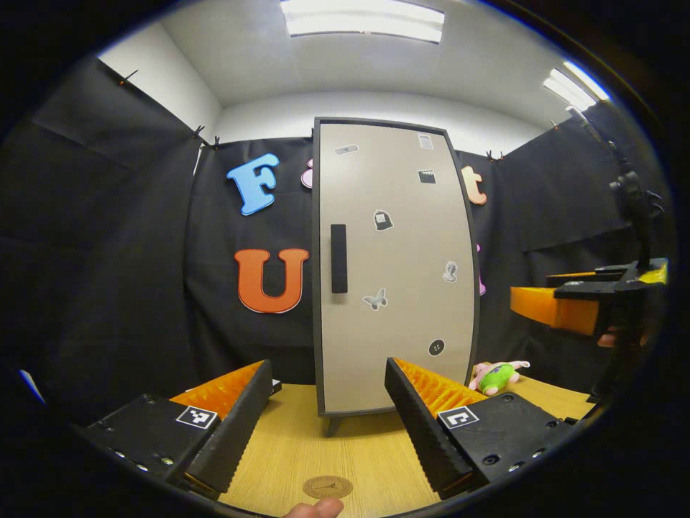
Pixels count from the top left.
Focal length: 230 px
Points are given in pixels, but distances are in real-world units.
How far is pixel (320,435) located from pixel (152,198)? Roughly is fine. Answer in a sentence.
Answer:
It's about 1.10 meters.
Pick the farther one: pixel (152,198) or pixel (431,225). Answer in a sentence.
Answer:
I'd go with pixel (152,198).
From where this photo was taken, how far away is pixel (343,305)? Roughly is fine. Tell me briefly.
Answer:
About 0.44 meters from the camera.
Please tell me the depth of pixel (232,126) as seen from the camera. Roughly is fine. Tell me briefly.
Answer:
Roughly 1.37 meters from the viewpoint.
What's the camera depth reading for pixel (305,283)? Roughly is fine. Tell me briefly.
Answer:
Around 0.88 meters.
